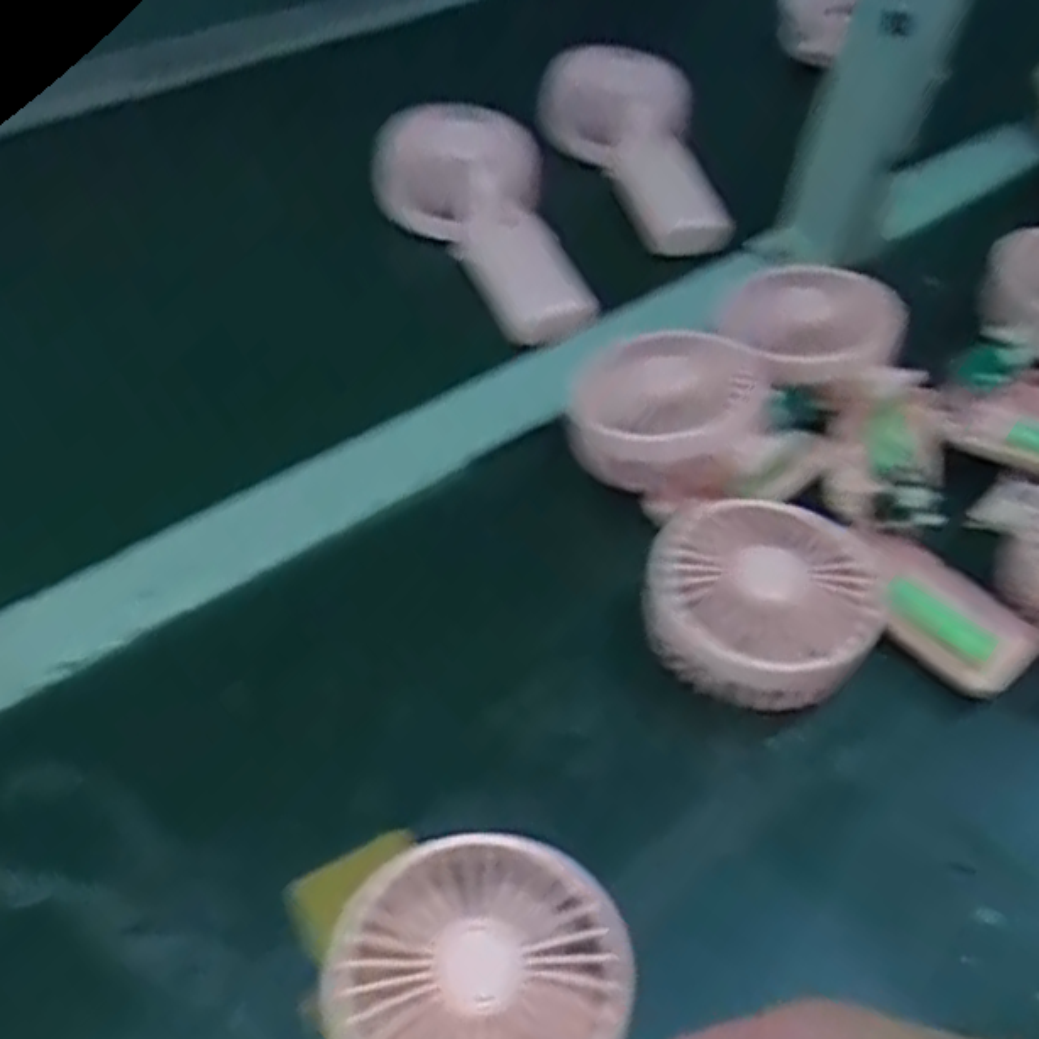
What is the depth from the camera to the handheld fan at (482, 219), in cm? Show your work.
Edges: (394, 115), (595, 318)
Physical size across the view ≈ 15.9 cm
Size in the image = √((595 - 394)² + (318 - 115)²) = 286 px
Focal length ≈ 1080 px
Distance = focal length × physical size / size in the image = 1080 × 15.9 / 286 = 60.0 cm
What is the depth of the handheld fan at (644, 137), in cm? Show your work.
Edges: (560, 52), (732, 238)
Physical size across the view ≈ 15.3 cm
Size in the image = √((732 - 560)² + (238 - 52)²) = 253 px
Distance = focal length × physical size / size in the image = 1080 × 15.3 / 253 = 65.3 cm
